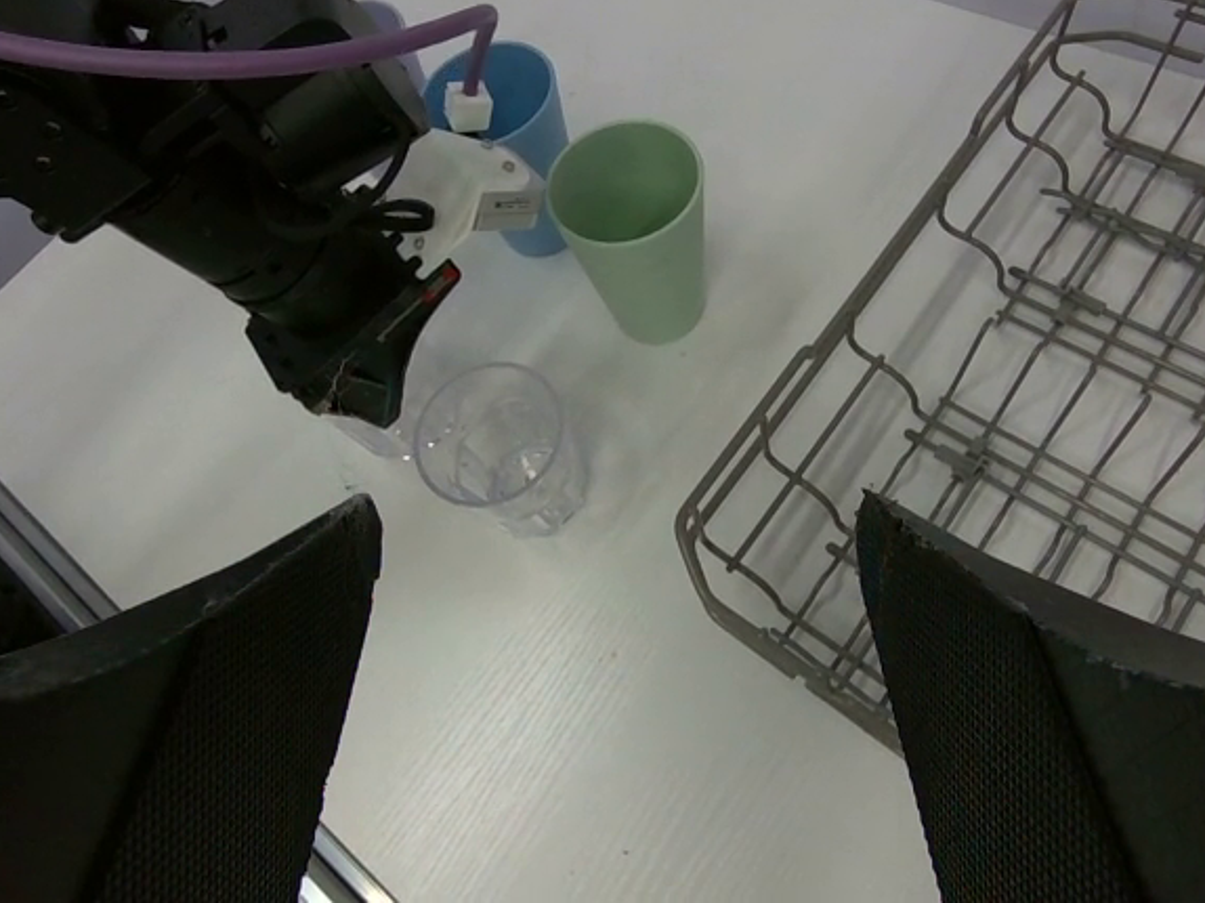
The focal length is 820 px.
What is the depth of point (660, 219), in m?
0.509
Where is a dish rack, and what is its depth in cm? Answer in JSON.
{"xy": [1059, 368], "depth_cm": 47.8}
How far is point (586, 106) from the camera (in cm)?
64.5
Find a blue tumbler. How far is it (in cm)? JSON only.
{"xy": [527, 127], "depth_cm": 47.1}
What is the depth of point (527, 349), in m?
0.557
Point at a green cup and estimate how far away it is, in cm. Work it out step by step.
Position in the image: (624, 187)
Endpoints: (624, 122), (628, 335)
Size in pixels = √((628 - 624)² + (335 - 122)²) = 213 px
True size ≈ 13.0 cm
Depth = focal length × true size / size in pixels = 820 × 13.0 / 213 = 50.0 cm
